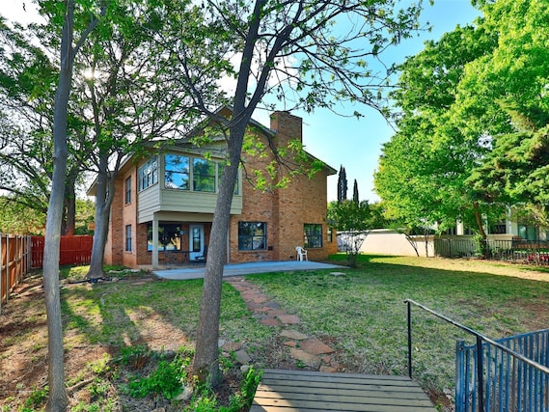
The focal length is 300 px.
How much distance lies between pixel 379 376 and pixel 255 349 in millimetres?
1810

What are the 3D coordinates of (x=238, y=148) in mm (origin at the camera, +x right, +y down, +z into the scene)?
(-479, -771, 4051)

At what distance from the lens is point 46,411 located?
2925 mm

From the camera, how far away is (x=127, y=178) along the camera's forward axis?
646 inches

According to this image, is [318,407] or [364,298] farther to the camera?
[364,298]

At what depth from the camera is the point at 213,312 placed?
3.66 meters

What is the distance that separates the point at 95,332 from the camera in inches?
205

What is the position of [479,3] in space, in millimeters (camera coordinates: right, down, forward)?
(8930, -8856, 13486)

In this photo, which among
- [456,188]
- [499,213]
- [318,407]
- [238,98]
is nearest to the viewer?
[318,407]

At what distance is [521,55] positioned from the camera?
392 inches

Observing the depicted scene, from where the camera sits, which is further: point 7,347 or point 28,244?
point 28,244

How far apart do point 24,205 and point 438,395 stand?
25164 millimetres

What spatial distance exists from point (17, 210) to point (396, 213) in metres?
26.0

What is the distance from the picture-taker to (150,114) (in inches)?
351

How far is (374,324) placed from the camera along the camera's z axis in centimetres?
565

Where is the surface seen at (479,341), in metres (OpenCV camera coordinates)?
(1.66, 1.10, 2.51)

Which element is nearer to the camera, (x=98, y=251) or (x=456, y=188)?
(x=98, y=251)

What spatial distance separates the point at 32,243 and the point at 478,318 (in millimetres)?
18466

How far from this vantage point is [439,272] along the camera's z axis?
12506 millimetres

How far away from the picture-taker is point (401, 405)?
2.74 m

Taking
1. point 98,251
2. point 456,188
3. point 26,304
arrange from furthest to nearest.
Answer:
point 456,188 → point 98,251 → point 26,304

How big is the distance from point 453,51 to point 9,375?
720 inches

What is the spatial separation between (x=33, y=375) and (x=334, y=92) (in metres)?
5.68
